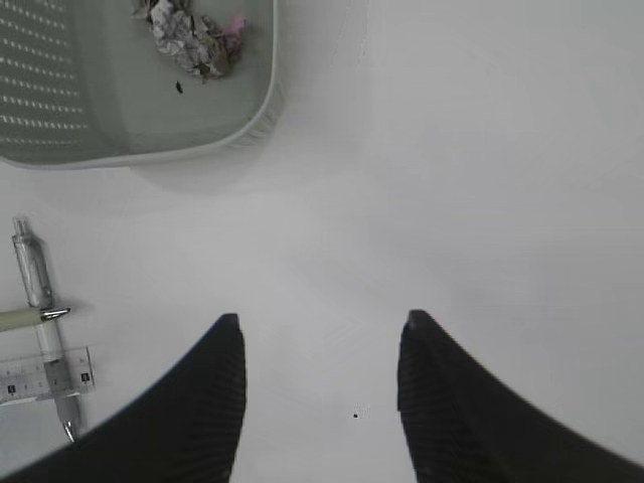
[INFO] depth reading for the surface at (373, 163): 12.2 inches
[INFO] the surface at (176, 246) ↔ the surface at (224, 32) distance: 5.3 inches
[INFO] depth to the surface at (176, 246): 12.6 inches
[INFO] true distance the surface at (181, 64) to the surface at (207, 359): 9.9 inches
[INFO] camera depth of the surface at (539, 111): 11.8 inches
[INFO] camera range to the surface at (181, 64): 12.0 inches
